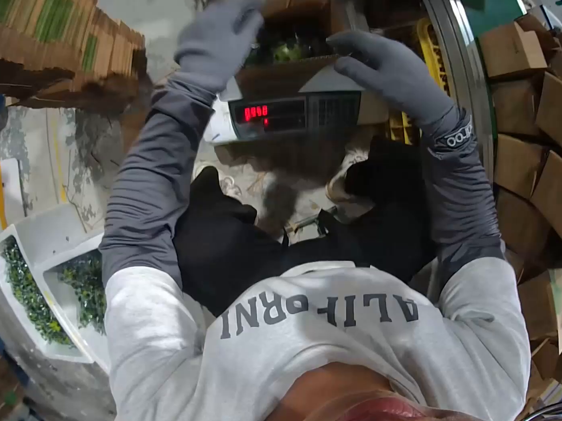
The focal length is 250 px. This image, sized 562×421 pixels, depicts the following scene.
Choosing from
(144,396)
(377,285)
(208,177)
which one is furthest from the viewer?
(208,177)

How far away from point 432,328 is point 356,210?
58.3cm

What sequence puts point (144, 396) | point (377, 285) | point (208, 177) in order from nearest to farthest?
point (144, 396) < point (377, 285) < point (208, 177)

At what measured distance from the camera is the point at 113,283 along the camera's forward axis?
0.660 ft

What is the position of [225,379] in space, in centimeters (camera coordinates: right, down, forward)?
(-4.2, 13.9, 16.4)

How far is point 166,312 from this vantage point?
205 mm

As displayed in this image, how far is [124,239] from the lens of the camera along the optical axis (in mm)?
222

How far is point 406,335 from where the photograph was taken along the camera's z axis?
0.563 feet

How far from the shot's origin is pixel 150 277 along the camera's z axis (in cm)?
21.4

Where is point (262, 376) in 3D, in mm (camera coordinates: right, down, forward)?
(-13, 136, 168)

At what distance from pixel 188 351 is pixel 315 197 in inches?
23.00

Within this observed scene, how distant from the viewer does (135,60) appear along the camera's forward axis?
52.9 cm

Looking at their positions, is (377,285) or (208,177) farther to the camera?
(208,177)

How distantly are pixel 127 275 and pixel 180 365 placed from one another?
10.3cm

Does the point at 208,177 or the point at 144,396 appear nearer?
the point at 144,396

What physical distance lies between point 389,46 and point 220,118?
0.434 meters

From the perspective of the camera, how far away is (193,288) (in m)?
0.302

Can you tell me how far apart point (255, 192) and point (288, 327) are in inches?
20.69

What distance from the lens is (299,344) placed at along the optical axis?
0.197m

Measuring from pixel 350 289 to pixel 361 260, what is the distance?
0.520 ft

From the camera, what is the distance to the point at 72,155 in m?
0.604

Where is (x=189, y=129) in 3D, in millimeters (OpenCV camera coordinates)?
(-96, -86, 240)
